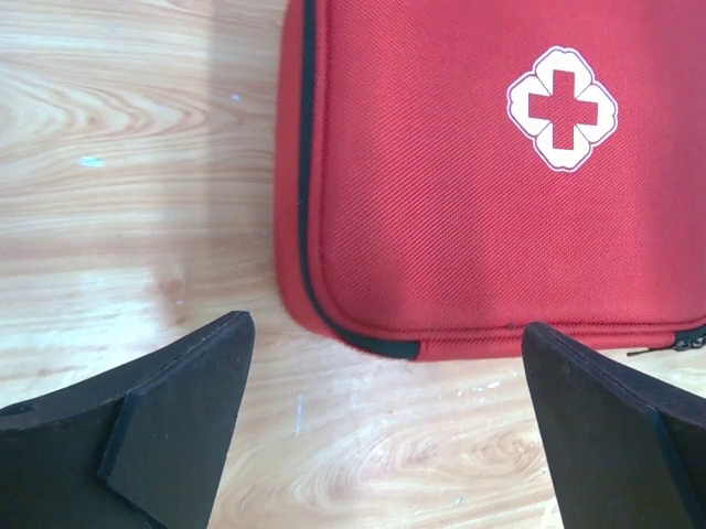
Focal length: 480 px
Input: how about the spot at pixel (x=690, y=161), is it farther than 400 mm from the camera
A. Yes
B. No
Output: B
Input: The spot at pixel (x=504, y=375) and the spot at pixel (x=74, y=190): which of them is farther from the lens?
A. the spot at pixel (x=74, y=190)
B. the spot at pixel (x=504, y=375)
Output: B
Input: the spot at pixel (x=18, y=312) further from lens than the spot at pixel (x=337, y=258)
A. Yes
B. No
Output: A
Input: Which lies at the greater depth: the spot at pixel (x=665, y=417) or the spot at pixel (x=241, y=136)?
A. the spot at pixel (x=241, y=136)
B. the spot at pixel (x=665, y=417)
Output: A
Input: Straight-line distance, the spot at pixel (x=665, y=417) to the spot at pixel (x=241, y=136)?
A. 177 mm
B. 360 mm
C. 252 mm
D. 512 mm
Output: C
